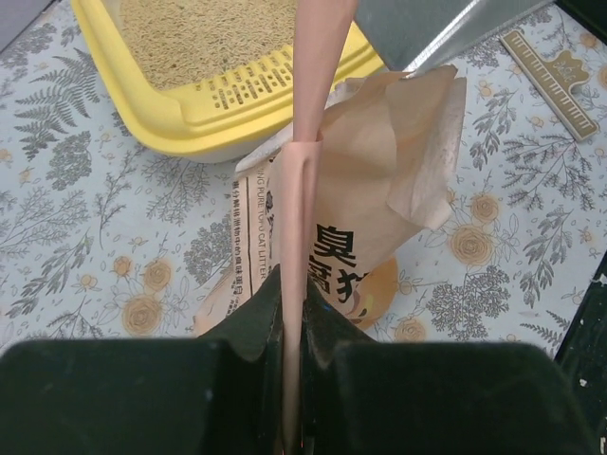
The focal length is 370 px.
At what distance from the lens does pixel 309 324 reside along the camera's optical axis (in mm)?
86

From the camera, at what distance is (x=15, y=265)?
1.256 feet

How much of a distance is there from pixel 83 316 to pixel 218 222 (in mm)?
160

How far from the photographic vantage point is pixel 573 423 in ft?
0.097

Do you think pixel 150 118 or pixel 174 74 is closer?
pixel 150 118

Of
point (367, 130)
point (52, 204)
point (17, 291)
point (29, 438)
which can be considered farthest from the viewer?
point (52, 204)

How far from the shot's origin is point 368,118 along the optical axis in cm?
13.2

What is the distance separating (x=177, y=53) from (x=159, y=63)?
0.083 feet

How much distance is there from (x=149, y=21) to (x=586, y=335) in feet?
1.882

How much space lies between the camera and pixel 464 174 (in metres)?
0.381

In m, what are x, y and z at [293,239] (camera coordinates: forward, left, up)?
(0.097, 0.001, -0.002)

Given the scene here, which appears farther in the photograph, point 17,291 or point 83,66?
point 83,66

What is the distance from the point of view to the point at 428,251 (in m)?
0.361

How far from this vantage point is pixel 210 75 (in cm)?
40.5

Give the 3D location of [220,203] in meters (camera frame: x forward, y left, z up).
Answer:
(0.389, 0.079, 0.029)

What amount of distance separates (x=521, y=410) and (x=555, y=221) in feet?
1.340

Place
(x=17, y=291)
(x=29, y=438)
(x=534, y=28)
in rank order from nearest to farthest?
1. (x=29, y=438)
2. (x=17, y=291)
3. (x=534, y=28)

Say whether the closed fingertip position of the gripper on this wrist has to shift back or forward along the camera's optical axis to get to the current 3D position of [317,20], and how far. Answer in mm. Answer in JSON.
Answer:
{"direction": "back", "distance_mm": 53}

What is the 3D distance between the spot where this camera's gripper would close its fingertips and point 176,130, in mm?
214

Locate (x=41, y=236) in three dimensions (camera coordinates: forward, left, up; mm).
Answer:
(391, 271, -6)

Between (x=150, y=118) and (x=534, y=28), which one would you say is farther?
(x=534, y=28)

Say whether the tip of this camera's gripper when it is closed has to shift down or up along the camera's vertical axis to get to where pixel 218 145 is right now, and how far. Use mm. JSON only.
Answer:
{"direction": "up", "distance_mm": 91}

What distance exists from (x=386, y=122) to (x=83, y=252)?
1.181 feet

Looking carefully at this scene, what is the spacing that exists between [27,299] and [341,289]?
1.149ft

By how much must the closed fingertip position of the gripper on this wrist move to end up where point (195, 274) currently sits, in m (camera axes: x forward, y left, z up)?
(0.219, 0.098, -0.025)

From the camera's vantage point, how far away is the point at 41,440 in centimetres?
2.9

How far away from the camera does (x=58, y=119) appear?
0.433 meters
